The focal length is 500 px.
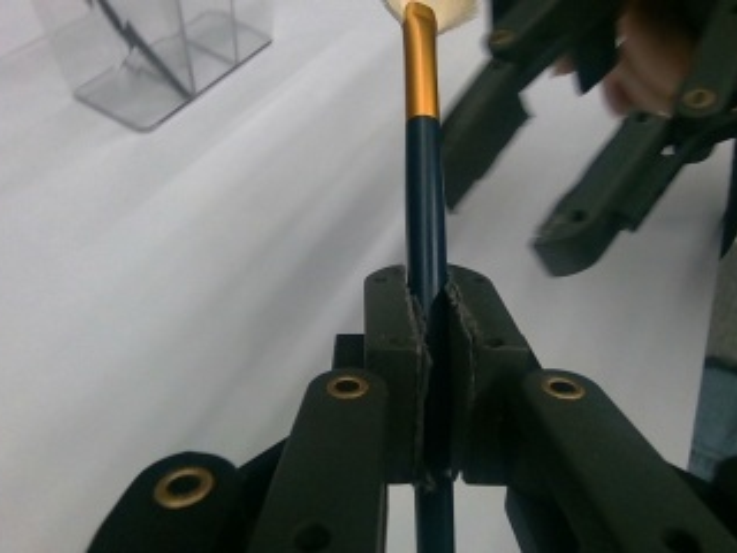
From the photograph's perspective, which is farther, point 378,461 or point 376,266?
point 376,266

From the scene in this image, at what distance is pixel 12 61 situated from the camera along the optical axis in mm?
312

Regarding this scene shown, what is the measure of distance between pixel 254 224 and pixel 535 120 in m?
0.207

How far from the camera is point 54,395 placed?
20.7 cm

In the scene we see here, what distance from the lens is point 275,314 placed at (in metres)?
0.239

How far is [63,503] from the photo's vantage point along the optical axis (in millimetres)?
186

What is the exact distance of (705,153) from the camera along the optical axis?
4.72 inches

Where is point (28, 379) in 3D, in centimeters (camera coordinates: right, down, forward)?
(-14.1, 4.3, 20.9)

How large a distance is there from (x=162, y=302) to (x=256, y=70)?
7.15 inches

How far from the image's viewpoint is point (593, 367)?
244 mm

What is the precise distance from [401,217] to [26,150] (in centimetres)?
20.8

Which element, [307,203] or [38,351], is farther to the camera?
[307,203]

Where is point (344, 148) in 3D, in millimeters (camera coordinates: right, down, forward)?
(-14, -78, 305)

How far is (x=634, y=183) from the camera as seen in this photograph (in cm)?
11.9

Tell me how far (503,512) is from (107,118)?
0.968ft

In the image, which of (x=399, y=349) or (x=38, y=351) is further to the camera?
(x=38, y=351)

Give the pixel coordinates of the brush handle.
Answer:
(422, 197)

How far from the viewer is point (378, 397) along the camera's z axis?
0.067m
